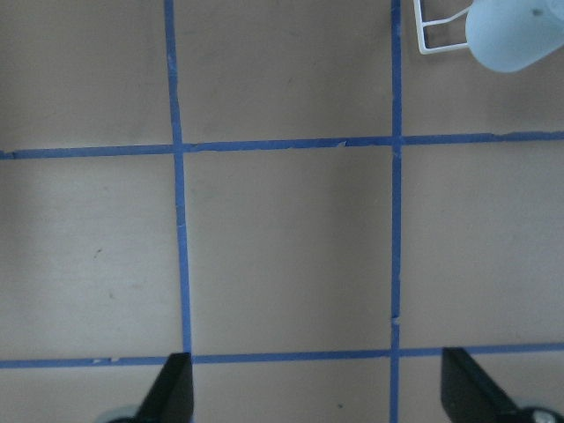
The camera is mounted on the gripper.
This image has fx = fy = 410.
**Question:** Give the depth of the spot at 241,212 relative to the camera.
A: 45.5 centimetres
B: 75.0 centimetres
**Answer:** A

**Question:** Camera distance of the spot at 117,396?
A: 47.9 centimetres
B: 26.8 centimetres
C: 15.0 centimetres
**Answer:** A

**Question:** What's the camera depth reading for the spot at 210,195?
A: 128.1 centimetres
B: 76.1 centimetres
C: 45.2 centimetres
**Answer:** C

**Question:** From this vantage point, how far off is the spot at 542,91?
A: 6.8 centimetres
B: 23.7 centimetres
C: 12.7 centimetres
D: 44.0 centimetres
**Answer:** D

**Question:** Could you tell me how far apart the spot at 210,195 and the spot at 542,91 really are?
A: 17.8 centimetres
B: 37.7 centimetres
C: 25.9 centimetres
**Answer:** B

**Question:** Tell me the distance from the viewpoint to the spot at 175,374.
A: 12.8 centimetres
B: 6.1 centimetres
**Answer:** A

